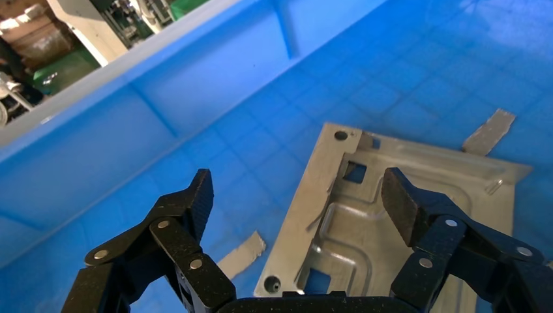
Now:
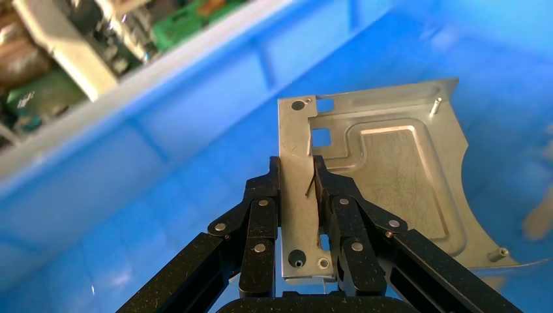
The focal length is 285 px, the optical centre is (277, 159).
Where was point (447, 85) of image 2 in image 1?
moved
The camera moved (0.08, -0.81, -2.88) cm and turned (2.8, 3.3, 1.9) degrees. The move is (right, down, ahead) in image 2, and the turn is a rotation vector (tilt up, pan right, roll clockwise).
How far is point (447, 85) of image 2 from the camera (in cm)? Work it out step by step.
In image 1: it moved, so can't triangulate
Depth by eye ~ 19.1 cm
